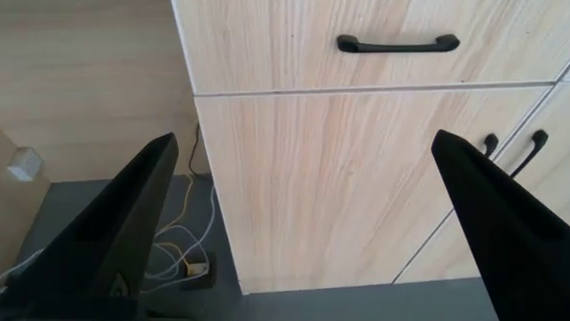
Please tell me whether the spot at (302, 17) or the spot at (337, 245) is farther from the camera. the spot at (337, 245)
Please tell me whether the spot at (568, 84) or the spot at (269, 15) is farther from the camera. the spot at (568, 84)
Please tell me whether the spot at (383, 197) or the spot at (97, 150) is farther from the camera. the spot at (97, 150)
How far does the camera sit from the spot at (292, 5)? approx. 0.31 metres
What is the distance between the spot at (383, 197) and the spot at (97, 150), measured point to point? approx. 1.00 metres
